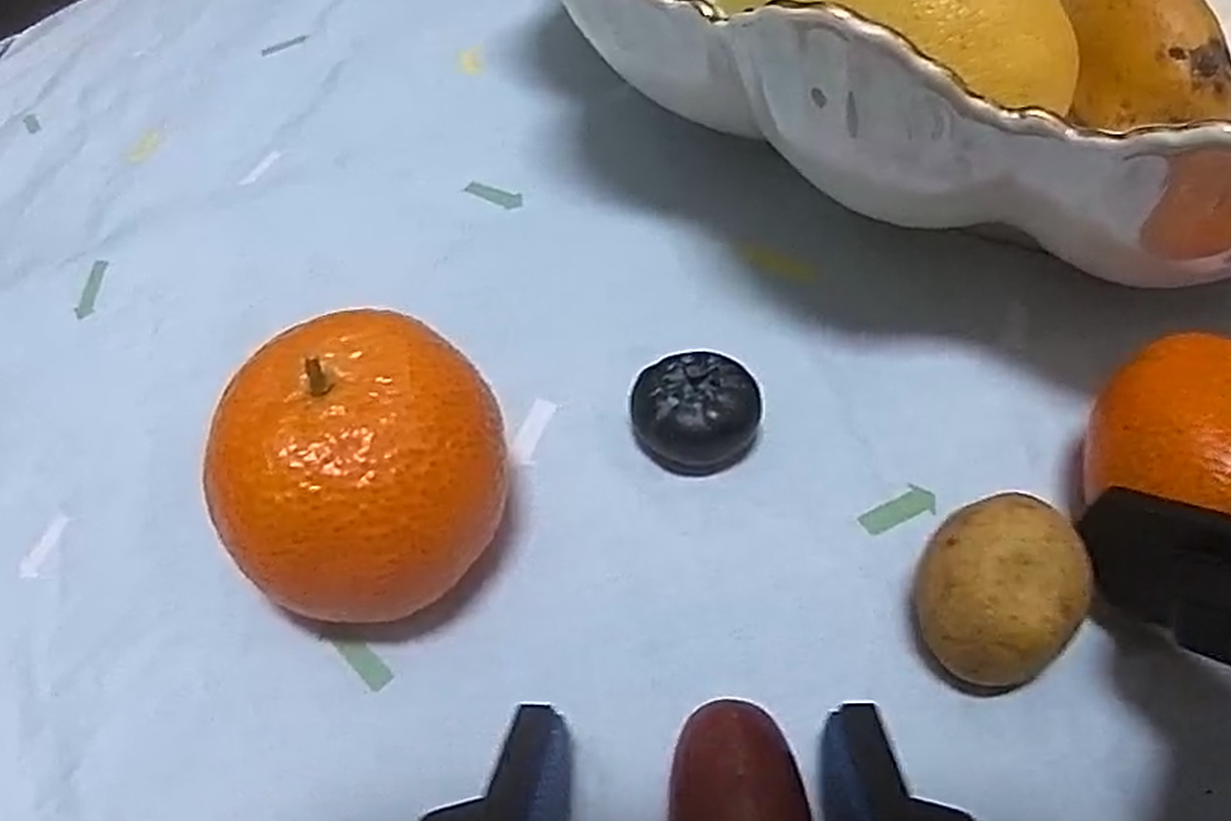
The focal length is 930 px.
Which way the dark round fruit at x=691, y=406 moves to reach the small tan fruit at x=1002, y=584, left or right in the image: right.
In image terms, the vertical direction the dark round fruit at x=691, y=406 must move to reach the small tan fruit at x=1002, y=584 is down.
